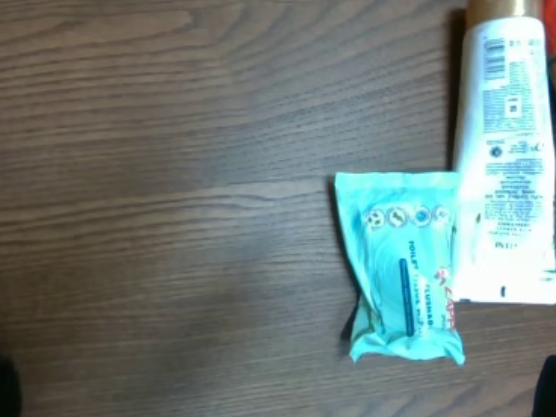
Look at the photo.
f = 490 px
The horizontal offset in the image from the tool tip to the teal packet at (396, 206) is 8 cm to the right.
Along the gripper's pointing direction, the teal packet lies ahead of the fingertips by 22 cm.
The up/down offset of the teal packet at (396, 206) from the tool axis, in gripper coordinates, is 7 cm down.
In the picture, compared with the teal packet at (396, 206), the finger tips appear lower.
